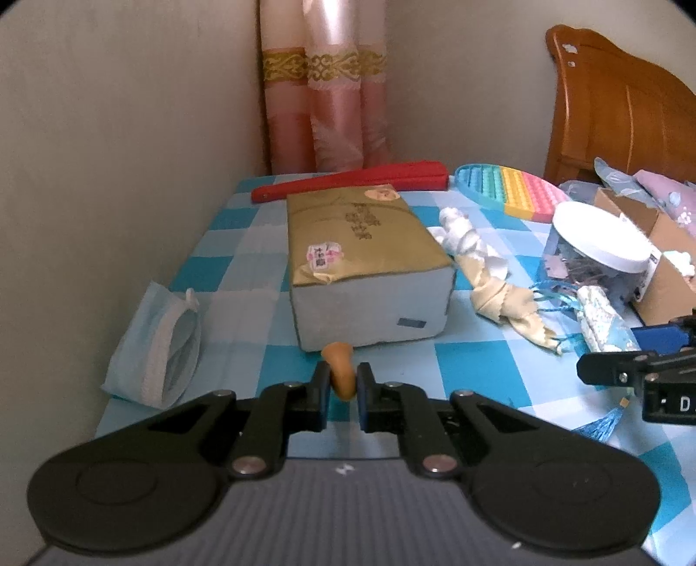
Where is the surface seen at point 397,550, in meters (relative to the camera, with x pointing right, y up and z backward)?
(0.008, -0.039, -0.036)

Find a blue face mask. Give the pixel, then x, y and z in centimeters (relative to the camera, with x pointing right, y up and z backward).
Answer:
[161, 344], at (-10.8, -3.2, -16.7)

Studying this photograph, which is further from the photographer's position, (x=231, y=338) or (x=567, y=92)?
(x=567, y=92)

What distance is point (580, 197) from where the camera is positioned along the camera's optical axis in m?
0.795

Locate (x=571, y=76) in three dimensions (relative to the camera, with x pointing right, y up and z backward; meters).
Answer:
(0.766, 0.726, -0.712)

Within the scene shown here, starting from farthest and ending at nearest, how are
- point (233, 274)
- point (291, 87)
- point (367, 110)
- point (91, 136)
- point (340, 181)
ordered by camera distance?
1. point (367, 110)
2. point (291, 87)
3. point (340, 181)
4. point (233, 274)
5. point (91, 136)

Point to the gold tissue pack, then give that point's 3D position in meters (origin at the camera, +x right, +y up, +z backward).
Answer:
[361, 257], at (0.009, 0.018, -0.177)

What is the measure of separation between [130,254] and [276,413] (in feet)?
0.652

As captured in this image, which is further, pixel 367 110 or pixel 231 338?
pixel 367 110

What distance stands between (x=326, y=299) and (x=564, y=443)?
0.135 meters

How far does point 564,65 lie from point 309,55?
3.043 feet

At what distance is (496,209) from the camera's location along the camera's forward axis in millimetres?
376

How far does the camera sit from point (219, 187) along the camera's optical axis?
14.77 inches

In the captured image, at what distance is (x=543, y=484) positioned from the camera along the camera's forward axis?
0.045 meters

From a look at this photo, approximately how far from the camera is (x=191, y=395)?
173 mm

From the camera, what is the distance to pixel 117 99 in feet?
0.515

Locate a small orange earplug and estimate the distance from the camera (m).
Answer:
(340,370), 0.142 m

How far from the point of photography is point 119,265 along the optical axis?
19.0cm

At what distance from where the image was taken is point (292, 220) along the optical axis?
218 millimetres

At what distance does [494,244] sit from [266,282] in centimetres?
22.7
